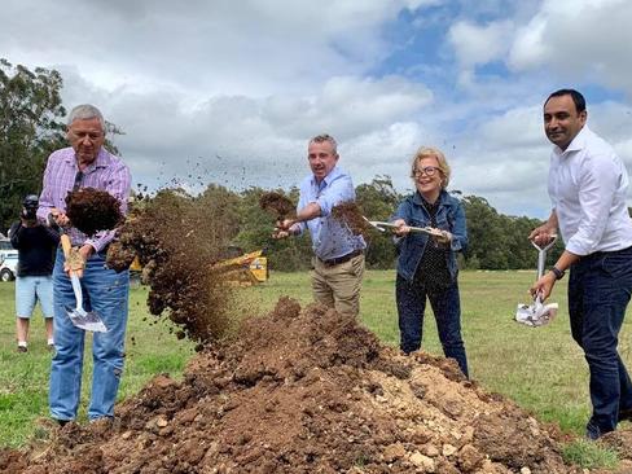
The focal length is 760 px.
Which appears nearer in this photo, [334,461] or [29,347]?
[334,461]

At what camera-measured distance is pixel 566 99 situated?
15.3 feet

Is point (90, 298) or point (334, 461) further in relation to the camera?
point (90, 298)

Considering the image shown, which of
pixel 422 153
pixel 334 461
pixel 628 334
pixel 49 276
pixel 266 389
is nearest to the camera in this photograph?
pixel 334 461

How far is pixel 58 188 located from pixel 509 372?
550 cm

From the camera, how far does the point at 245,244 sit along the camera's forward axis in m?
6.17

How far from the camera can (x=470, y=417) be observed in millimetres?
3879

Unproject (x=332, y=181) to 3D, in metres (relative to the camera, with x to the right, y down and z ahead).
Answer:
(0.13, -0.43, 5.98)

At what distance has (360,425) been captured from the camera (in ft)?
11.5

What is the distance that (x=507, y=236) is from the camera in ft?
225

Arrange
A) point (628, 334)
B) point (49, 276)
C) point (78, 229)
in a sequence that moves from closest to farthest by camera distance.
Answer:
point (78, 229) → point (49, 276) → point (628, 334)

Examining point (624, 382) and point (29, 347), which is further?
point (29, 347)

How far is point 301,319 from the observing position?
14.8 ft

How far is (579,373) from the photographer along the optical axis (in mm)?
8339

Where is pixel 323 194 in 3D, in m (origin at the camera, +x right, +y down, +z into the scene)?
(0.06, -0.33, 5.89)

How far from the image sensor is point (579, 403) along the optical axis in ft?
22.1

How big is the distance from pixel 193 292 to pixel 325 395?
1.40 meters

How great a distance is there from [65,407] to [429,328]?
8.70m

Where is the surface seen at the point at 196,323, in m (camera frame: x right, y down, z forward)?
(-0.75, 0.54, 4.77)

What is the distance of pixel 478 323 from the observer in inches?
569

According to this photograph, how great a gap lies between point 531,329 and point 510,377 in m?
5.24

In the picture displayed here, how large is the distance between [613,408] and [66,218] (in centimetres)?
363

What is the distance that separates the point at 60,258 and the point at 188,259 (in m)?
1.02
